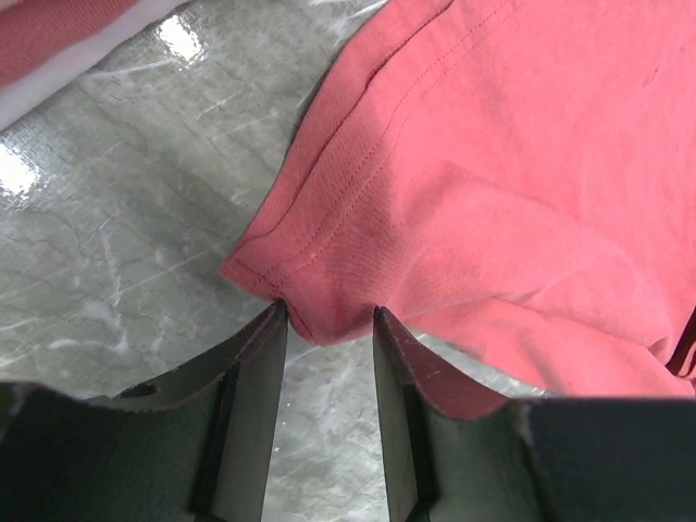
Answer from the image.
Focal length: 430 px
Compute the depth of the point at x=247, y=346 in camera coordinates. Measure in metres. Estimated at 0.101 metres.
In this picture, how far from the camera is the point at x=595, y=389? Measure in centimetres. Looks like 28.0 centimetres.
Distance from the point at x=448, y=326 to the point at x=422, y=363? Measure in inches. My estimate is 5.2 inches.
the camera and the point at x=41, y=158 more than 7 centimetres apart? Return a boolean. True
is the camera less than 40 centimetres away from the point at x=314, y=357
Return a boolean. True
